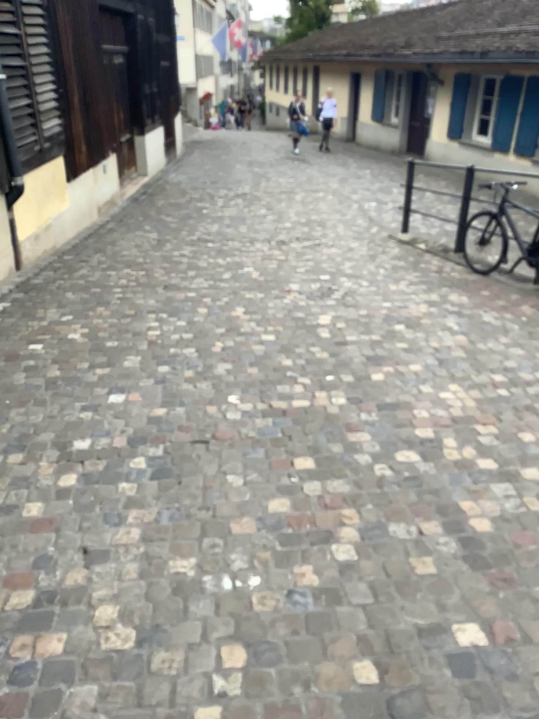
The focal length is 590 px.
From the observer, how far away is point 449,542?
2182mm

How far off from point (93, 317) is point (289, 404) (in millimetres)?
2072

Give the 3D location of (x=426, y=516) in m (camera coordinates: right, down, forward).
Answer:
(0.62, 0.65, 2.33)

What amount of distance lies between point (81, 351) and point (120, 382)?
0.63m

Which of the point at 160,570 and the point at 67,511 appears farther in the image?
the point at 67,511

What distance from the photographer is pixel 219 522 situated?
2.31m

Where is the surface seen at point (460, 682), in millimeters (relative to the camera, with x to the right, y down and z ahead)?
(529, 910, 1628)

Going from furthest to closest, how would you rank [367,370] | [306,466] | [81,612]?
[367,370] → [306,466] → [81,612]

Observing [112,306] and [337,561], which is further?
[112,306]

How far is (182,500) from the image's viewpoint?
245 cm

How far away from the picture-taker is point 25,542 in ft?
7.22

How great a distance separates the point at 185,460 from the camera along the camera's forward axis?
2.74 meters

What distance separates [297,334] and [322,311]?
1.71 feet

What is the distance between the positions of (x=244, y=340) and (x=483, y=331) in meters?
1.78

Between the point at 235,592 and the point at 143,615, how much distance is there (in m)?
0.30

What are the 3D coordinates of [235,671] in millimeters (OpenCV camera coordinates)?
(-92, 900, 1666)

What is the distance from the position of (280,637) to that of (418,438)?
1410 millimetres

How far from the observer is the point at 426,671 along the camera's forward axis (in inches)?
65.5

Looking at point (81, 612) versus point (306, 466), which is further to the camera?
point (306, 466)

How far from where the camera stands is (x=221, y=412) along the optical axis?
3193 mm

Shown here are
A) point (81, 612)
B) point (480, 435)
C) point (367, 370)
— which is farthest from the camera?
point (367, 370)

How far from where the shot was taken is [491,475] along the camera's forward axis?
103 inches

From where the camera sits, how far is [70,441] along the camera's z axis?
114 inches
